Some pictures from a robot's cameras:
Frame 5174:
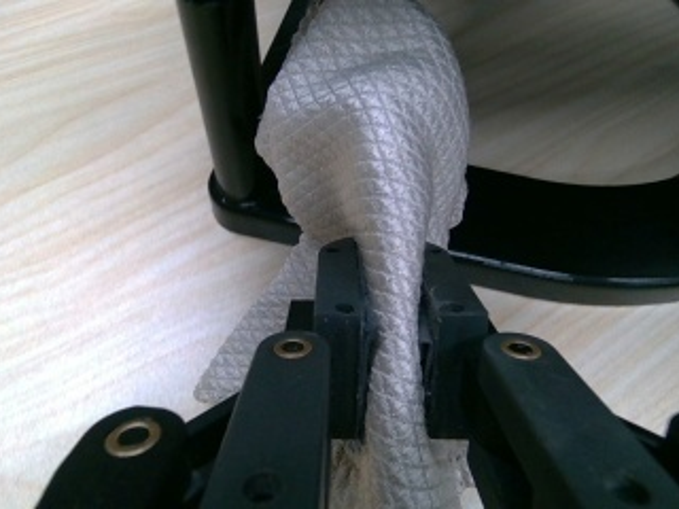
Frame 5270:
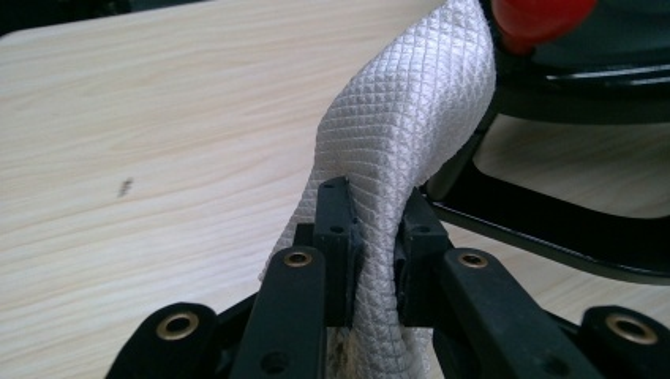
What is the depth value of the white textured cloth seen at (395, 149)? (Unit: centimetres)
9 centimetres.

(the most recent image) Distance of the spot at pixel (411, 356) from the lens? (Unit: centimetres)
8 centimetres.

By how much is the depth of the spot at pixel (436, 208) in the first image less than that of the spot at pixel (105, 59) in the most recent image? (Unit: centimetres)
20 centimetres.

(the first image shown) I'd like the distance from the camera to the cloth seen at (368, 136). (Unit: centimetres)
8 centimetres.

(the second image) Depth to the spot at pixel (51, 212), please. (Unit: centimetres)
22 centimetres.

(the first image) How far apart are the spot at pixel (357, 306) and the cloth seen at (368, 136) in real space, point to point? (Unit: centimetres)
3 centimetres.

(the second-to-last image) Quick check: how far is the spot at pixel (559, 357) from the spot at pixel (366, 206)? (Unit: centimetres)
4 centimetres.

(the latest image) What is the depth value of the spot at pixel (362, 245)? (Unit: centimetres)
8 centimetres.

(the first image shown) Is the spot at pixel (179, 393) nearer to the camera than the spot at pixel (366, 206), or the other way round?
The spot at pixel (366, 206).

